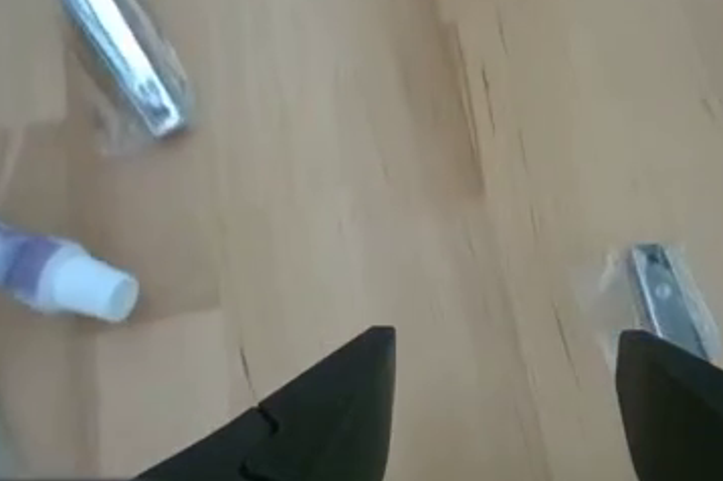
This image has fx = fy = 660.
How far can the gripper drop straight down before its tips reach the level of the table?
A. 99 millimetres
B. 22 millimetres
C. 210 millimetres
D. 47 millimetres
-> A
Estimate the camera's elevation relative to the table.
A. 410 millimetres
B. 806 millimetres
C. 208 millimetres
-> C
